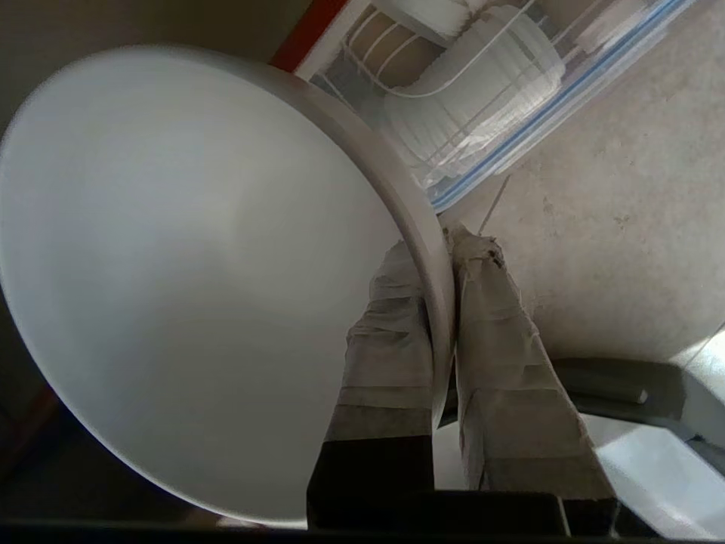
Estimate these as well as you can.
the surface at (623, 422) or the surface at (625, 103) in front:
the surface at (623, 422)
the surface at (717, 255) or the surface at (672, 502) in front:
the surface at (672, 502)
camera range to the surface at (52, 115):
12.1cm
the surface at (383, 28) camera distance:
37.7cm
